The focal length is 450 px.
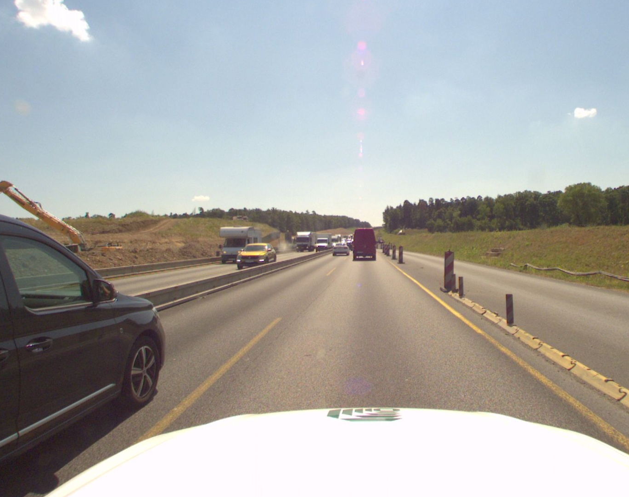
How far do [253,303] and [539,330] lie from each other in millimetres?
7024

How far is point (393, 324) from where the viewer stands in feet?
26.6

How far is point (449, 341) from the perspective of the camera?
664 cm

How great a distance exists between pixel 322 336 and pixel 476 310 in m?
4.00

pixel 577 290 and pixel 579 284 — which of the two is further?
pixel 579 284

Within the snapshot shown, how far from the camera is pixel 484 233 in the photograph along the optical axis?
178 feet

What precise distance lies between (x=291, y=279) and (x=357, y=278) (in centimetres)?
280

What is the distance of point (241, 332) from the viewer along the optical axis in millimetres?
7834

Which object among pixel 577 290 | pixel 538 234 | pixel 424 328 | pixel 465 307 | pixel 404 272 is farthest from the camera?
pixel 538 234

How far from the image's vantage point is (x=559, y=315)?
333 inches

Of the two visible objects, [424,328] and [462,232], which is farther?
[462,232]

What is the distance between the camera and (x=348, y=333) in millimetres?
7499

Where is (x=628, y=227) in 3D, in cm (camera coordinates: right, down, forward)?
(1694, -110, 2243)

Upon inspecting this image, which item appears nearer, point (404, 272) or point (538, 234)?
point (404, 272)

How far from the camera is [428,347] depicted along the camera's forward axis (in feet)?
20.8

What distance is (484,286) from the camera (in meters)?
14.4

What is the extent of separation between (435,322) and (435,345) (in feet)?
6.78

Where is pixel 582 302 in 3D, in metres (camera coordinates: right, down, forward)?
(6.55, 1.30, 10.32)

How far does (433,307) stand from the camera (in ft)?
32.9

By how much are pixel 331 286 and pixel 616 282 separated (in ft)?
36.1

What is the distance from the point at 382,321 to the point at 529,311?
342 cm

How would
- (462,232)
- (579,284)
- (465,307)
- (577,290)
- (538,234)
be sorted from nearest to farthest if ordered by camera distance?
(465,307), (577,290), (579,284), (538,234), (462,232)

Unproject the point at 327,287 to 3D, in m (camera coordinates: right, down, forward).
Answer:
(0.47, 1.31, 15.26)
